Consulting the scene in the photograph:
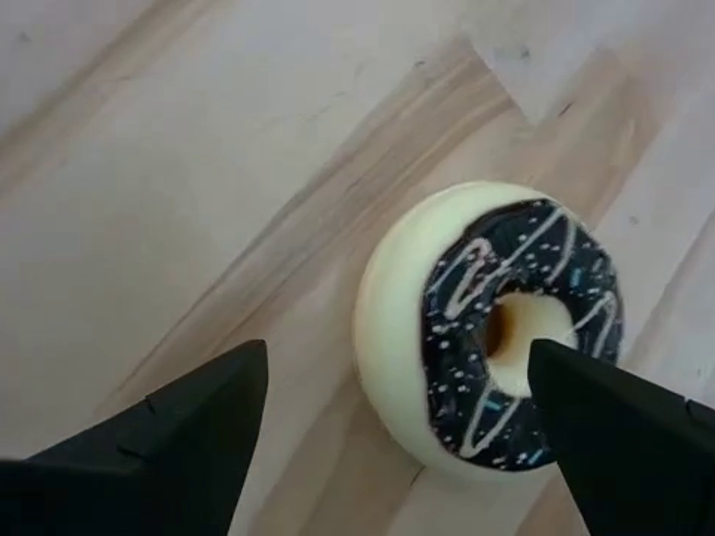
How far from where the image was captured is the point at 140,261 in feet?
0.38

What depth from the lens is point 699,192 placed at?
0.19m

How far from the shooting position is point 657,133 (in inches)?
7.24

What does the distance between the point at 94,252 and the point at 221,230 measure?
0.096 feet

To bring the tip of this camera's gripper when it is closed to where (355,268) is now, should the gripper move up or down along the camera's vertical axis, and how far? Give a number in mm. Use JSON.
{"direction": "up", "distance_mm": 20}

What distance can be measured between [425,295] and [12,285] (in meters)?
0.09

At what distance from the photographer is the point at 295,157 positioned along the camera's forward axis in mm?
129

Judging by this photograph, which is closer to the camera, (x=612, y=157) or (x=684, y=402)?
(x=684, y=402)

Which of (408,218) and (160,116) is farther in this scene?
(408,218)

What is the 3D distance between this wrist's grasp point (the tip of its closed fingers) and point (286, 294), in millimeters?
37

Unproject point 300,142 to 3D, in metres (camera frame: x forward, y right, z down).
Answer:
(0.130, -0.015, -0.034)

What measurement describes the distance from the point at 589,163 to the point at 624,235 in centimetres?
3.1

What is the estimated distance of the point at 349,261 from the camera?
13.5cm

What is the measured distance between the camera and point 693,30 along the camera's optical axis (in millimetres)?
191

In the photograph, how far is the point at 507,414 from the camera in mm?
121

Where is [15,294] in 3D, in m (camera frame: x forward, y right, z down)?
(0.105, -0.075, 0.006)

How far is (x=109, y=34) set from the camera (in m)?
0.11

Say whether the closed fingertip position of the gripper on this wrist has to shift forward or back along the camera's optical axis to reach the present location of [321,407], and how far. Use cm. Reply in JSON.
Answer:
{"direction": "forward", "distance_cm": 2.4}

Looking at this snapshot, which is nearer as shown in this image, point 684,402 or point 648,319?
point 684,402

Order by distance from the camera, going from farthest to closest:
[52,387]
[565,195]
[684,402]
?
[565,195]
[52,387]
[684,402]

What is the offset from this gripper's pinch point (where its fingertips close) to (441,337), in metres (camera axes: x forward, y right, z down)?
(0.005, 0.010, -0.004)

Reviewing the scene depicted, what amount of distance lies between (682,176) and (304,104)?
15.6 centimetres

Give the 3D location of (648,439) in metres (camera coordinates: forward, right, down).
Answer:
(0.069, 0.042, 0.025)

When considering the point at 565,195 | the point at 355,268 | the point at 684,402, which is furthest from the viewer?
the point at 565,195

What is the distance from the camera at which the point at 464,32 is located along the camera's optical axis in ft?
0.49

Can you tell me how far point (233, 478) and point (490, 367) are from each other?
69 mm

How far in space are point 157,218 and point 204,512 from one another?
70mm
